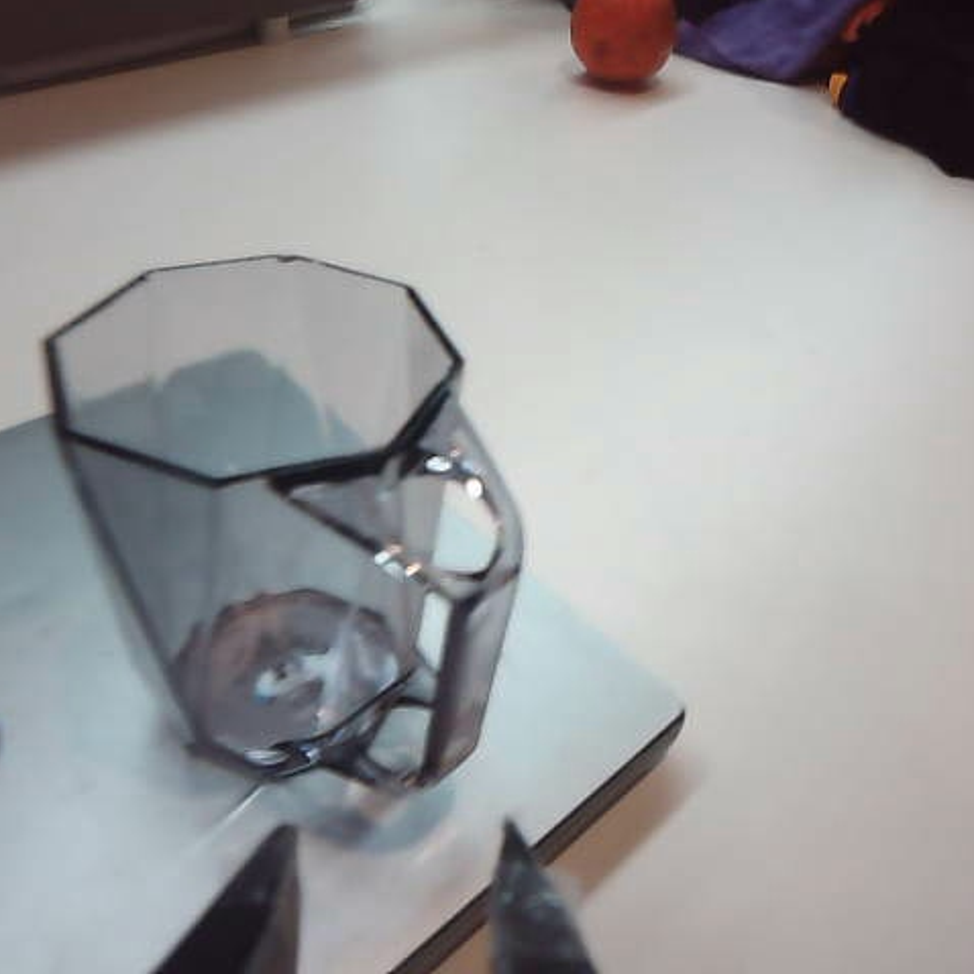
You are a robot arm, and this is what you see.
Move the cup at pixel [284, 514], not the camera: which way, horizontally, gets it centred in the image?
Right.

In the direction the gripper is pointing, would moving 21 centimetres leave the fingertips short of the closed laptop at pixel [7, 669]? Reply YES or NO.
NO.

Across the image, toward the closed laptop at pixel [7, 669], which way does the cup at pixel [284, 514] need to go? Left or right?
Left.

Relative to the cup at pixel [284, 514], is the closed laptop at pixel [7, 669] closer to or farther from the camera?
Farther.

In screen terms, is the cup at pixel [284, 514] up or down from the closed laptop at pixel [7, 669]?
Up.

